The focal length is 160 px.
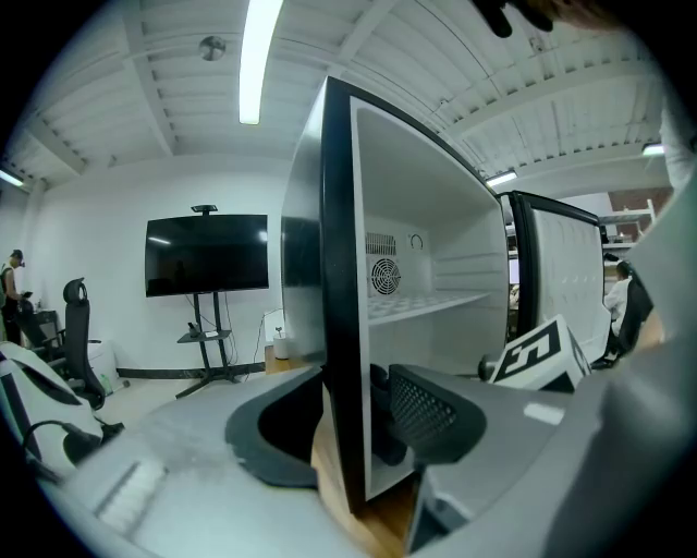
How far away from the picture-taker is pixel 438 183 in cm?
22.1

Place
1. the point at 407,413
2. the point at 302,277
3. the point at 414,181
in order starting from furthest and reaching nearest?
the point at 414,181, the point at 302,277, the point at 407,413

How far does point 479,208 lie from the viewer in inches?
11.52

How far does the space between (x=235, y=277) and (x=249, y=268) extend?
14.9cm

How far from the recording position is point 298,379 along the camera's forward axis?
2.92 inches

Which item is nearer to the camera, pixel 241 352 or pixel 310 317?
pixel 310 317

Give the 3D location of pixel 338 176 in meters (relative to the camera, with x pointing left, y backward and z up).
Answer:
(0.010, -0.091, 0.067)

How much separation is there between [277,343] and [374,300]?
478 mm

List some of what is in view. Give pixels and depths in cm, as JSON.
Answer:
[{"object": "wall screen", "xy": [206, 254], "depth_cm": 115.0}]

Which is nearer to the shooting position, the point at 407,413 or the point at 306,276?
the point at 407,413

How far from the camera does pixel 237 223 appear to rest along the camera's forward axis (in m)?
1.278

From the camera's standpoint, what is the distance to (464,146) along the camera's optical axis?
161.0 centimetres

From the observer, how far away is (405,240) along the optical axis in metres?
0.408

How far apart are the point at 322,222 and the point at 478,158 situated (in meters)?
3.168

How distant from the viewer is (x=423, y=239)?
0.438 m

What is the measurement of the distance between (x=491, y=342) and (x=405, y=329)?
0.697ft

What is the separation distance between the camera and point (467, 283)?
0.357 meters

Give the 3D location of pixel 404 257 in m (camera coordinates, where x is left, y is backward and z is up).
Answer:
(-0.126, -0.405, 0.067)
